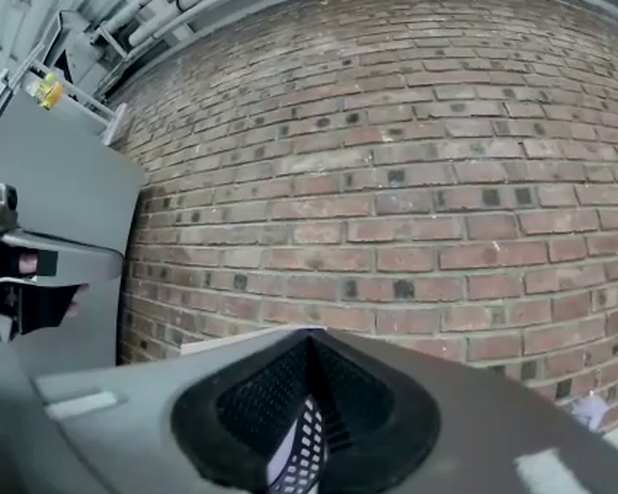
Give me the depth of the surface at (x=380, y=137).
Approx. 473mm
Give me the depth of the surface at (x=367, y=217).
Approx. 455mm
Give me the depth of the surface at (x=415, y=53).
Approx. 480mm
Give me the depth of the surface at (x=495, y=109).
Approx. 389mm
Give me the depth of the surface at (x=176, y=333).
Approx. 561mm
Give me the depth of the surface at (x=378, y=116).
Approx. 483mm
